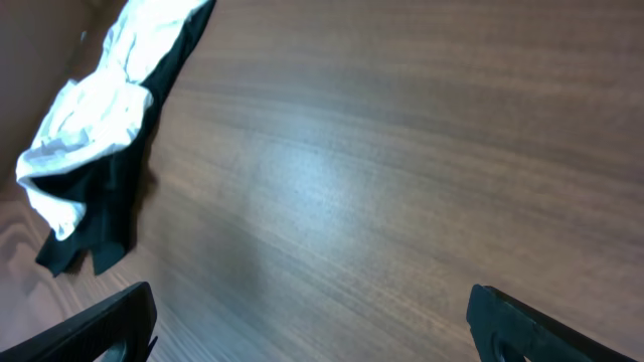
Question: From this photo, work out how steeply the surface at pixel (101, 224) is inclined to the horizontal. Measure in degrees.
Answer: About 19 deg

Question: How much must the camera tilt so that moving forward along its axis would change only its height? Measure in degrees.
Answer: About 33 deg

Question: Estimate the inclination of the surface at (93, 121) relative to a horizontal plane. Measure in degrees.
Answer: About 8 deg

